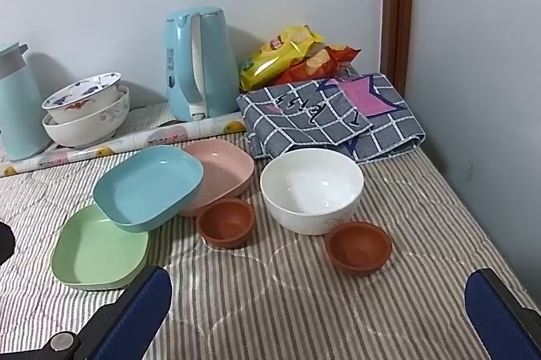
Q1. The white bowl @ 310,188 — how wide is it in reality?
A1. 11.7 centimetres.

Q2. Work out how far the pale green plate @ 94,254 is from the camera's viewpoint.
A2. 37.1 centimetres.

